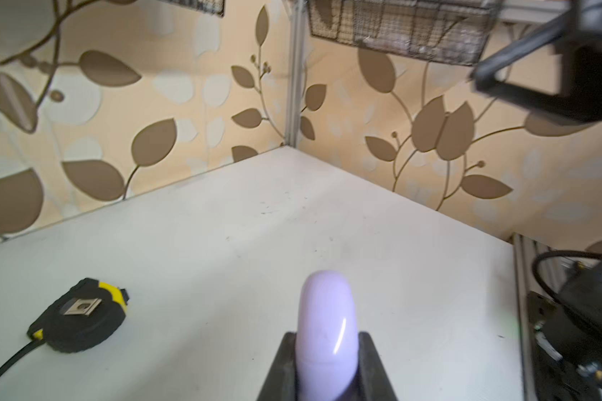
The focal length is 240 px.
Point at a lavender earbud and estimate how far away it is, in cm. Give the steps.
Location: (327, 345)
Edge pixels: (295, 345), (358, 345)
Apparent span = 358 - 295 = 63 px
Real span ≈ 2.0 cm
Depth = focal length * real span / apparent span = 240 * 2.0 / 63 = 7.6 cm
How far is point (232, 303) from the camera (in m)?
0.34
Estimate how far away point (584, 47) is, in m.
0.15
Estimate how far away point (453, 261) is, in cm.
48.0
